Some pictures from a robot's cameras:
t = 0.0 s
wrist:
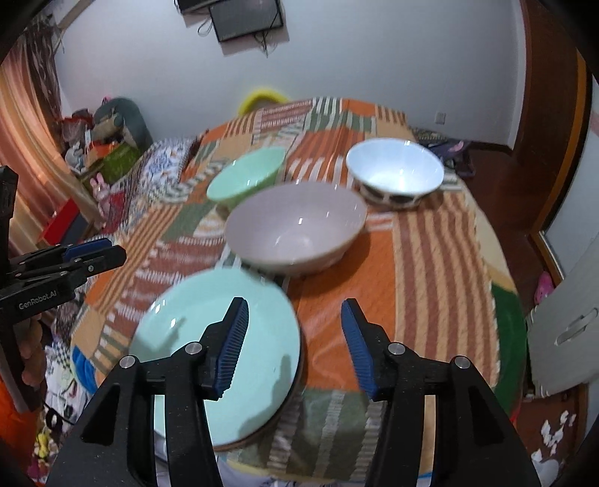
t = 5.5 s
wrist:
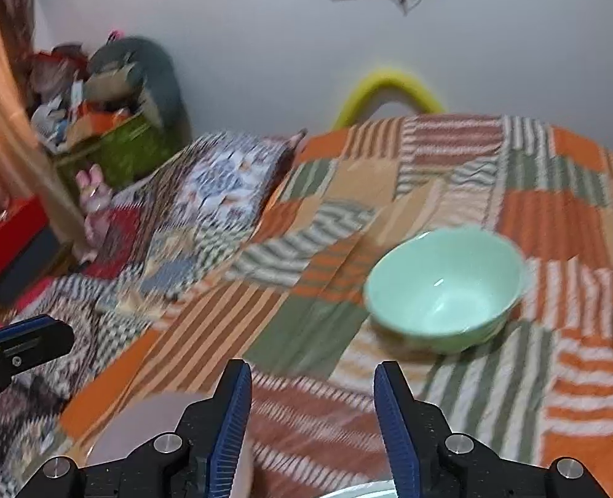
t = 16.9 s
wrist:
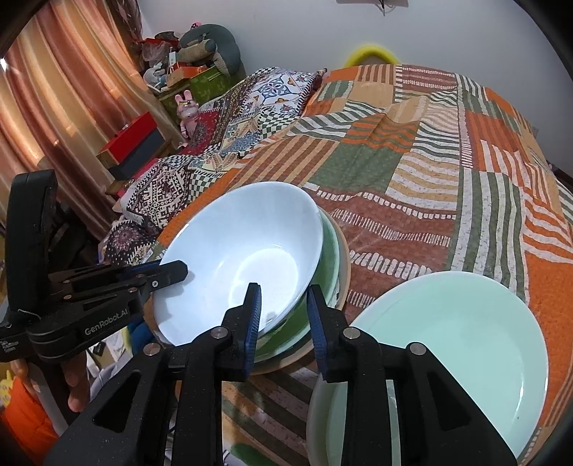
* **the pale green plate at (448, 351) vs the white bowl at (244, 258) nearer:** The pale green plate.
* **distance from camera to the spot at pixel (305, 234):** 16 cm.
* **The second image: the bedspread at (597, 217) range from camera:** 42 cm.
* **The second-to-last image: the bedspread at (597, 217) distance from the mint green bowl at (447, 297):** 30 cm.
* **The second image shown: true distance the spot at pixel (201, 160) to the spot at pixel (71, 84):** 121 cm.
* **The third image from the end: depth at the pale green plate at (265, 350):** 19 cm.
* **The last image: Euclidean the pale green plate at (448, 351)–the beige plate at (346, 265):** 11 cm.
